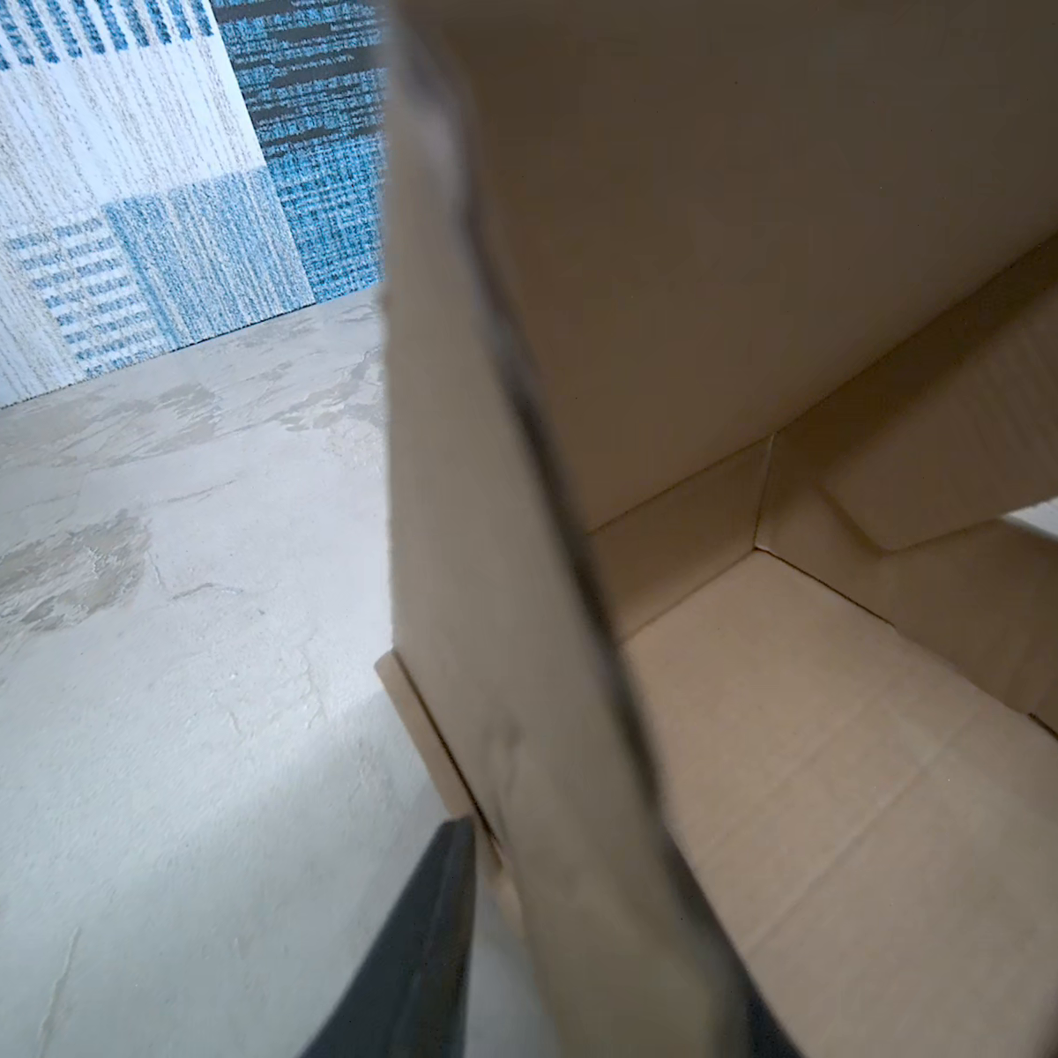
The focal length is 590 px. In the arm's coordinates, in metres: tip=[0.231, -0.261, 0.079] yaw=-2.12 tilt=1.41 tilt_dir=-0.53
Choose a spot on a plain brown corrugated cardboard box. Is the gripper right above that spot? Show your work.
Plain brown corrugated cardboard box: at (844, 755)
Going straight down, the gripper lands at: (580, 1007)
Offset right in the image: about 0.078 m
Offset up in the image: about 0.049 m
Image right, in the arm's axes = (cos(yaw), sin(yaw)) = (cos(-2.12), sin(-2.12)) = (-0.522, -0.853)
Image up, in the arm's axes = (-sin(yaw), cos(yaw)) = (0.853, -0.522)
Move = offset right * image right + offset up * image up = 0.078 * (-0.522, -0.853) + 0.049 * (0.853, -0.522) = (0.001, -0.092) m
New position = tip + move = (0.231, -0.261) + (0.001, -0.092) = (0.232, -0.353) m
Distance to move = sqrt(0.001^2 + (-0.092)^2) = 0.092 m
Lined up (within 0.02 m)? 0.092 >= 0.02, so no
